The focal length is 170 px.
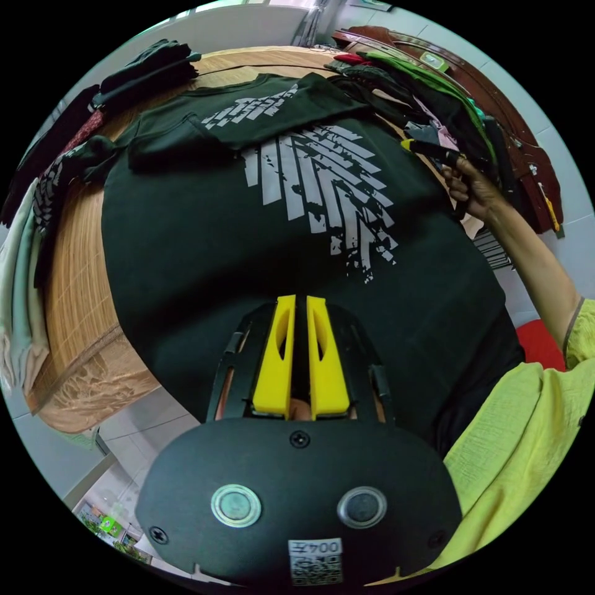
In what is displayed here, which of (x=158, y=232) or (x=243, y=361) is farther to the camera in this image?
(x=158, y=232)

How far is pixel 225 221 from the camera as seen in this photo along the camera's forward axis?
6.79 inches

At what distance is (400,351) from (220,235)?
0.835ft

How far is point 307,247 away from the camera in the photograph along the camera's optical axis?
191 mm

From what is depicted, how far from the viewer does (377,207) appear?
218 mm

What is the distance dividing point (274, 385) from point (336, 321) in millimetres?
50

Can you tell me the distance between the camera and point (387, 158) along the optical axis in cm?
23.7

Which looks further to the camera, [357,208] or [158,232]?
[357,208]

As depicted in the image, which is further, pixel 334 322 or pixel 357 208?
pixel 357 208

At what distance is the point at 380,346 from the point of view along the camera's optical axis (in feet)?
0.632

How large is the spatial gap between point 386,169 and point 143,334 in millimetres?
432

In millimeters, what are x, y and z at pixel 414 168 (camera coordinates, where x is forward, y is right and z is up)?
(253, 243, 283)

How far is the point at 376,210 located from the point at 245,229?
18.4 cm

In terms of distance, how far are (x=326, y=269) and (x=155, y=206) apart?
0.767 ft

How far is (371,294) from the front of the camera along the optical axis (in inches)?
8.01

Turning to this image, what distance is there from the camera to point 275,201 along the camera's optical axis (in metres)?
0.186

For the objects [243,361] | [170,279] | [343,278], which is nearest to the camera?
[243,361]

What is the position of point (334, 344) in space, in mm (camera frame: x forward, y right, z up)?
(86, 18, -21)

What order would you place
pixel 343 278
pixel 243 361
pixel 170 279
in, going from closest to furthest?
1. pixel 243 361
2. pixel 170 279
3. pixel 343 278

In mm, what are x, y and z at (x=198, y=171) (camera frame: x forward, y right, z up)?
(171, -136, 177)

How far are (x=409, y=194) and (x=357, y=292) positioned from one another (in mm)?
218

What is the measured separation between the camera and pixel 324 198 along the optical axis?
20.1 centimetres

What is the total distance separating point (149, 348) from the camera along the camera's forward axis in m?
0.148
